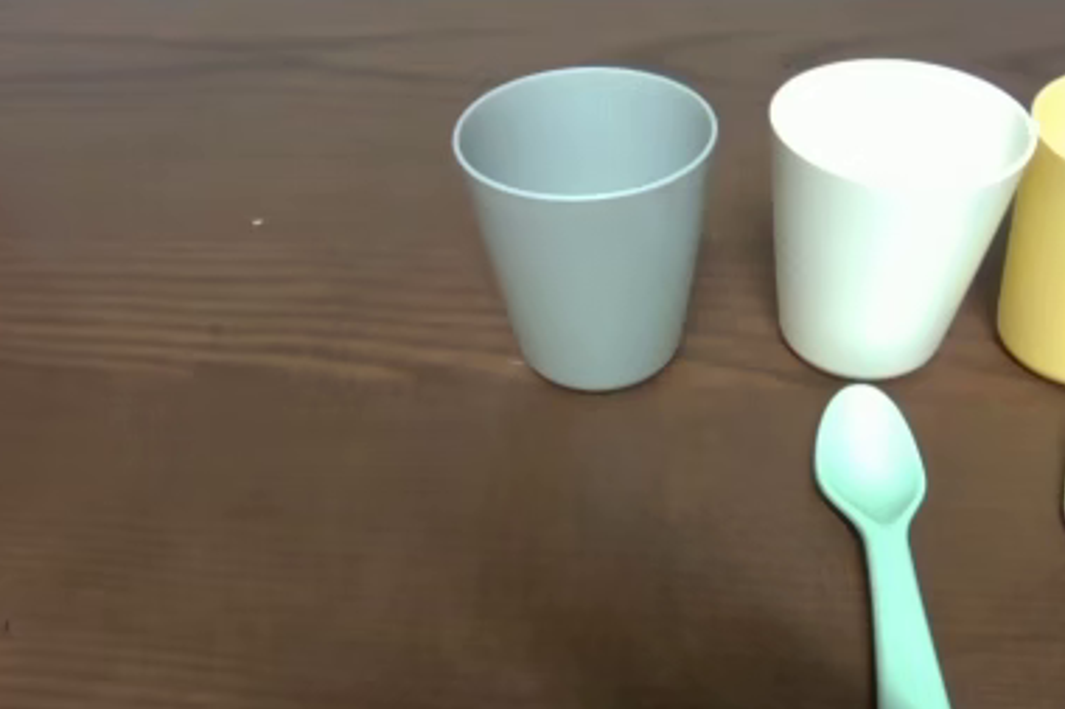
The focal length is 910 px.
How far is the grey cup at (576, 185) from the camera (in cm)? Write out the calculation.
Physical size ~ 10.1 cm
Edge pixels: (545, 377), (596, 68)
Size in the image = sqrt((596 - 545)**2 + (377 - 68)**2) = 313 px
Distance from the camera = focal length * physical size / size in the image = 910 * 10.1 / 313 = 29.4 cm
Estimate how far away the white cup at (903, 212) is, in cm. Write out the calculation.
Physical size ~ 9.9 cm
Edge pixels: (903, 63), (903, 371)
Size in the image = 371 - 63 = 308 px
Distance from the camera = focal length * physical size / size in the image = 910 * 9.9 / 308 = 29.2 cm
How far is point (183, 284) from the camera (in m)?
0.358
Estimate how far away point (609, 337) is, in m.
0.289
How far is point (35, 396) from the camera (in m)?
0.316
